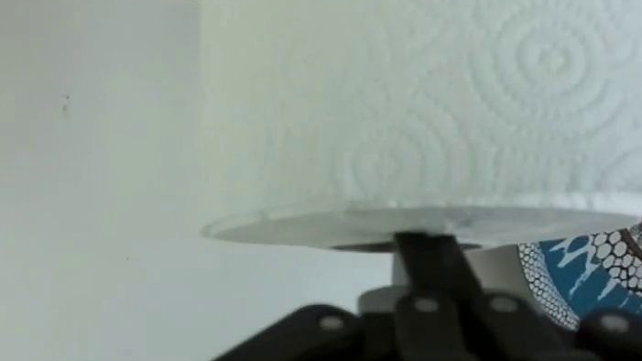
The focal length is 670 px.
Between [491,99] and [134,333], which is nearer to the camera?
[491,99]

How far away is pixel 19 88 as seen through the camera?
0.409 m

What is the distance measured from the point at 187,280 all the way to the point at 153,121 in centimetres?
10.8

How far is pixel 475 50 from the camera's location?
12.9 centimetres

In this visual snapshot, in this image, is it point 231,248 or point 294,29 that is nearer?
point 294,29

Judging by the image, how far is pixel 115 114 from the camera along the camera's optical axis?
0.428m

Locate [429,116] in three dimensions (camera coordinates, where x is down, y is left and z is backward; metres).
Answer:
(-0.012, -0.020, -0.129)

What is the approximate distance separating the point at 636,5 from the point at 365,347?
85 mm

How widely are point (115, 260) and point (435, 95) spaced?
1.131 ft

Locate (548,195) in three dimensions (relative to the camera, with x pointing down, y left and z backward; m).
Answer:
(0.003, -0.043, -0.129)

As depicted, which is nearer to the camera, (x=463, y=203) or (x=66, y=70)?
(x=463, y=203)

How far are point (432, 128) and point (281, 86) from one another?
32mm

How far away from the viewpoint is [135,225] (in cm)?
43.3

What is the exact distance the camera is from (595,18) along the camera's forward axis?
5.17 inches

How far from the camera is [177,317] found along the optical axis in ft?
1.444

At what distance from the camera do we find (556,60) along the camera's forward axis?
130 mm

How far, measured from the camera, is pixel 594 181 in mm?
130
